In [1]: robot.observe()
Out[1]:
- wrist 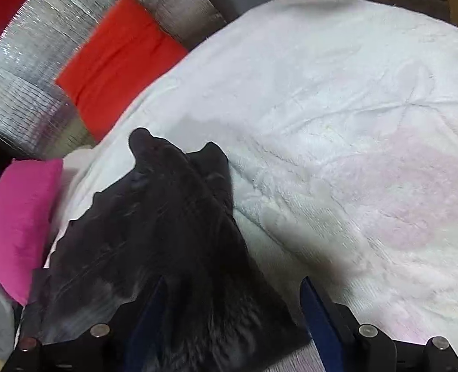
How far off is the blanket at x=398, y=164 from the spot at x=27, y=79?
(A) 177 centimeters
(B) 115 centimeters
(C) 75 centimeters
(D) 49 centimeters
(B)
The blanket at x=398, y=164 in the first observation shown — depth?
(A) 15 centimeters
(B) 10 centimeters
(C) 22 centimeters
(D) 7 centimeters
(A)
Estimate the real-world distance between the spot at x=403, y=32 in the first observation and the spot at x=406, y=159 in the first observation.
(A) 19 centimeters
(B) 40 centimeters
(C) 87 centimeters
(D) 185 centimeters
(A)
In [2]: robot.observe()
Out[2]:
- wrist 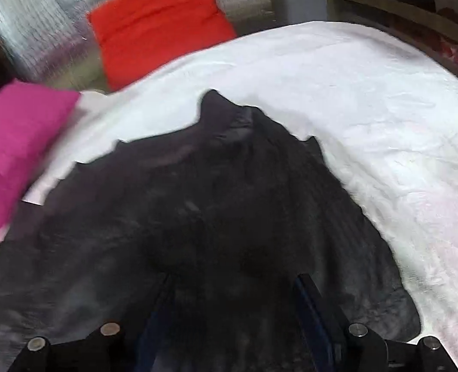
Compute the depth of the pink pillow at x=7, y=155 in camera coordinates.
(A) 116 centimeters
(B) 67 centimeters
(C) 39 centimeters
(C)
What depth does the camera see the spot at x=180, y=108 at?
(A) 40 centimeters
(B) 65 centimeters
(A)
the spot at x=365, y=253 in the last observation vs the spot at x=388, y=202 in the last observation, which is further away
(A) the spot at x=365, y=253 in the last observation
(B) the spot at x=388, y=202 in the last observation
(B)
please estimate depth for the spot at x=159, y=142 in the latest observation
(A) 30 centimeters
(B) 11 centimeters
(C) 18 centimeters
(A)
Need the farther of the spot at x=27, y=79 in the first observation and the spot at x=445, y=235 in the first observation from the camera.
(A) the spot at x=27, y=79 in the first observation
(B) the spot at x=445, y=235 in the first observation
(A)
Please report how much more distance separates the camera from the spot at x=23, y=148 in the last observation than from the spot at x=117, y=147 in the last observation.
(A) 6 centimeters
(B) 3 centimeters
(A)
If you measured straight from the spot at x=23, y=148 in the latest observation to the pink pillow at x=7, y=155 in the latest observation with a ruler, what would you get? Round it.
4 centimeters
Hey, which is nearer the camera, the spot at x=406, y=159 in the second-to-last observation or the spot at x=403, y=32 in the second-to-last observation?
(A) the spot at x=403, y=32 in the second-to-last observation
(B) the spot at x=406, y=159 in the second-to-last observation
(B)
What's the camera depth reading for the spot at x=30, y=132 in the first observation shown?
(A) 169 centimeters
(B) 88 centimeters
(B)
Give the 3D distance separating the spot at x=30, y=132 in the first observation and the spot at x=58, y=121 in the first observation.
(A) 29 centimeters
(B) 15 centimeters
(B)
